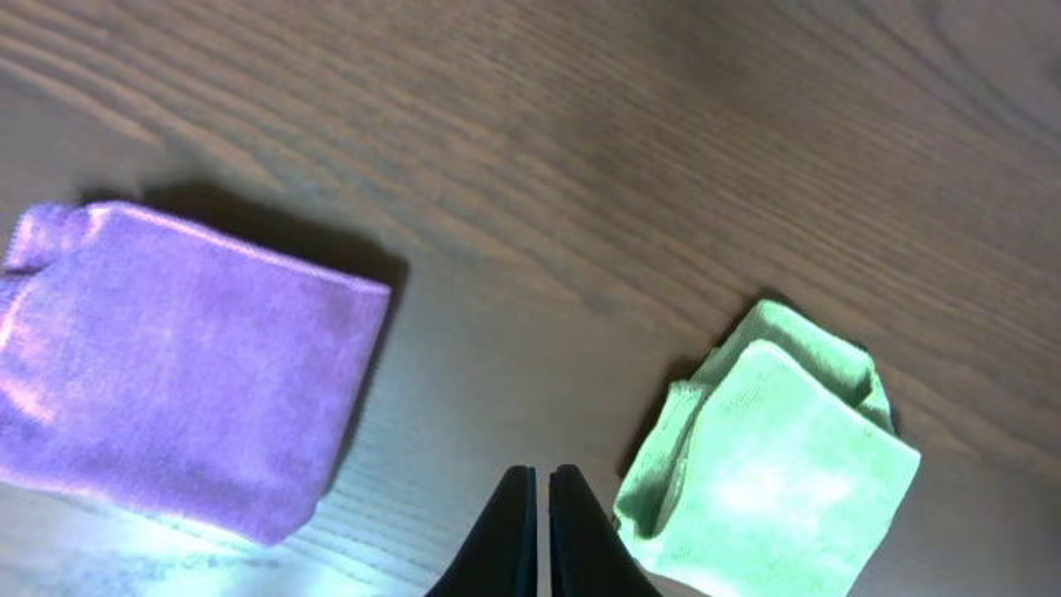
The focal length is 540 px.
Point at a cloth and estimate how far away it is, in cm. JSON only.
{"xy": [186, 340], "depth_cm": 23.0}
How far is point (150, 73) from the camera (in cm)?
25.1
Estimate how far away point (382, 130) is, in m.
0.270
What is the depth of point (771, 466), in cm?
28.9
